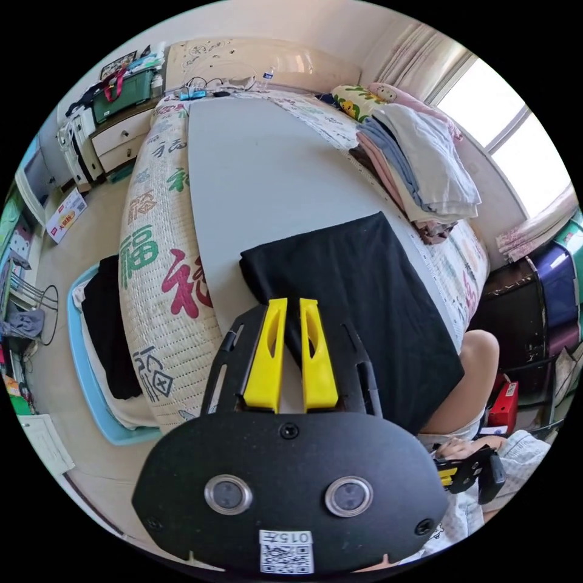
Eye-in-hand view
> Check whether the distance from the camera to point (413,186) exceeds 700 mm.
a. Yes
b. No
b
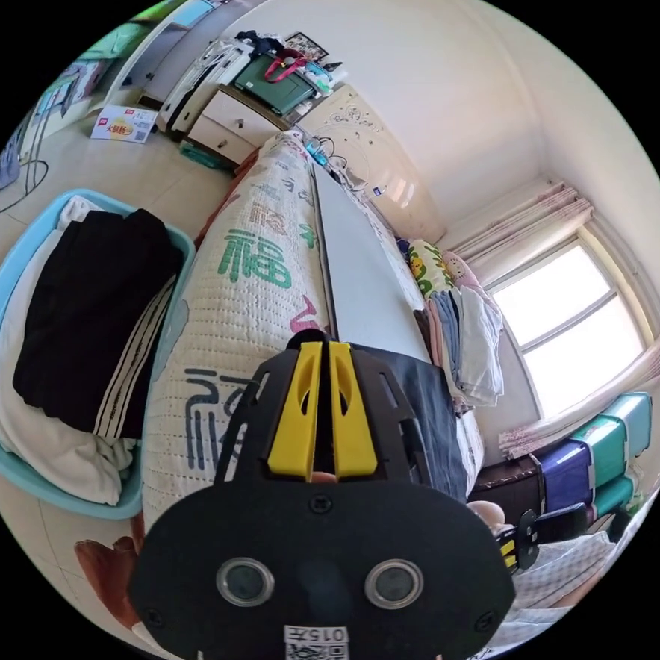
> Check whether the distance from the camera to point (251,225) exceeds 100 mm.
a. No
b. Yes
b
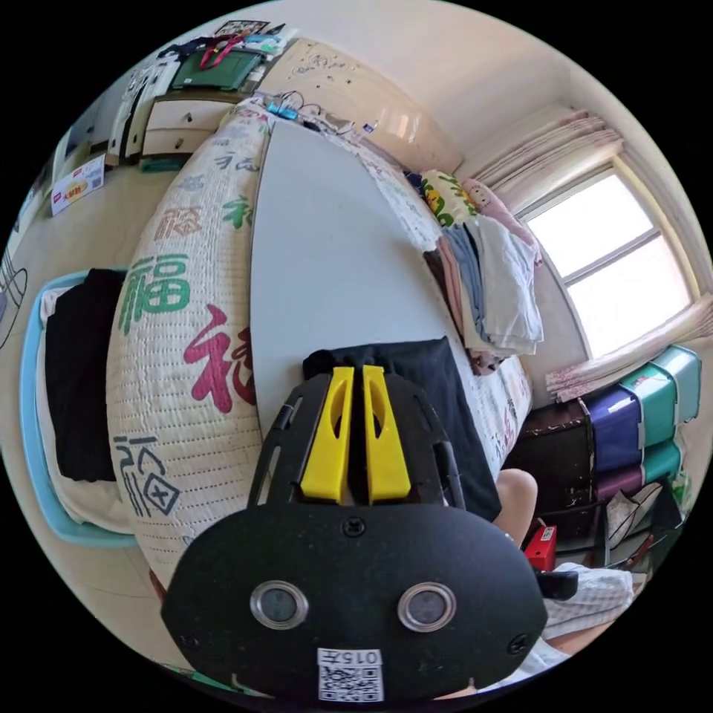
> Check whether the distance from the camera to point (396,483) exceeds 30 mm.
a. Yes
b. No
a
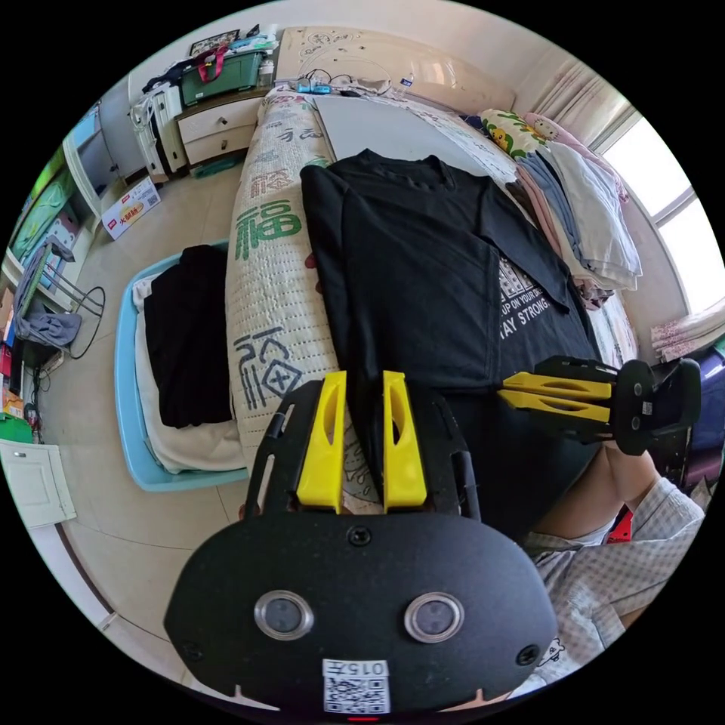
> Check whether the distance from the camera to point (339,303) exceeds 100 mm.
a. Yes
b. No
a
